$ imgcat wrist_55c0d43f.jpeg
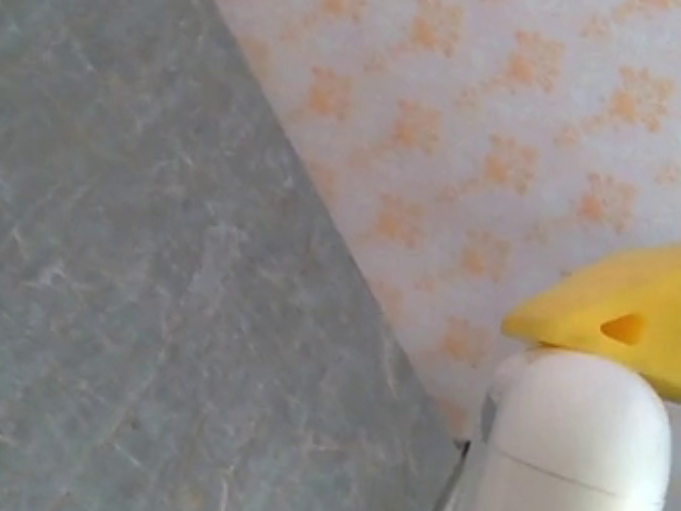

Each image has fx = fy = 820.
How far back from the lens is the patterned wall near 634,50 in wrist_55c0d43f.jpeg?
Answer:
0.703 metres
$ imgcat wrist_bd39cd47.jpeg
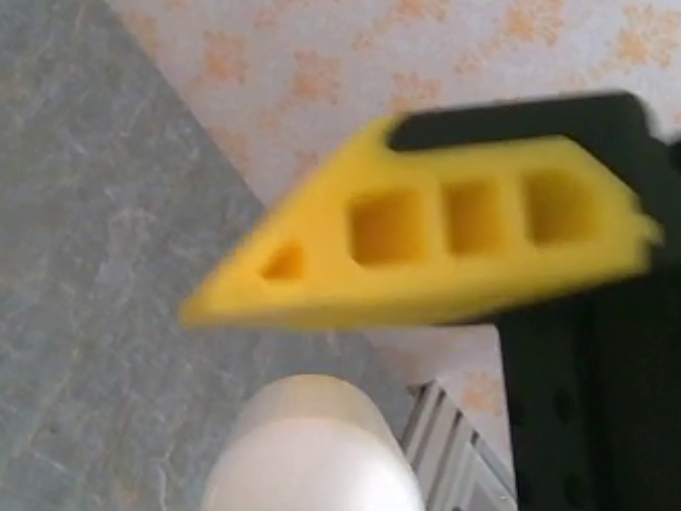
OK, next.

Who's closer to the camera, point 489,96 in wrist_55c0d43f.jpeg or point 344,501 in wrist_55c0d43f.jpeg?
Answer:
point 344,501 in wrist_55c0d43f.jpeg
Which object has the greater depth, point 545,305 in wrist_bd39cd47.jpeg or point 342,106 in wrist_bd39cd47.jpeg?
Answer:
point 342,106 in wrist_bd39cd47.jpeg
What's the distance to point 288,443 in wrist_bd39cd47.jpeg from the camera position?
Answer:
0.071 metres
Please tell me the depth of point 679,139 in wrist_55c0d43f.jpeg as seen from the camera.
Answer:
0.711 metres
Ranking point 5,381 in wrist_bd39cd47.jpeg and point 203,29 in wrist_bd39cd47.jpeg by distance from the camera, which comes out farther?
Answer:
point 203,29 in wrist_bd39cd47.jpeg
